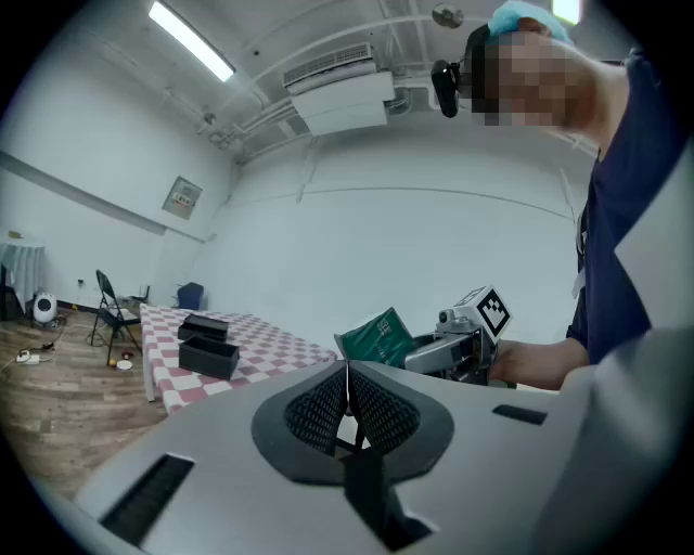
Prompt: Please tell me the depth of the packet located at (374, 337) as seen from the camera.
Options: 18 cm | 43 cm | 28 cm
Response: 18 cm

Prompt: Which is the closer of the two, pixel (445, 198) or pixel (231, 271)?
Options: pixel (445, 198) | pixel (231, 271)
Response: pixel (445, 198)

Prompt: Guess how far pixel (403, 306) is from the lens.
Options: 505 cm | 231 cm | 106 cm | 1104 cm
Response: 106 cm

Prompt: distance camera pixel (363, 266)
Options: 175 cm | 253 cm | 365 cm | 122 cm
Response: 122 cm

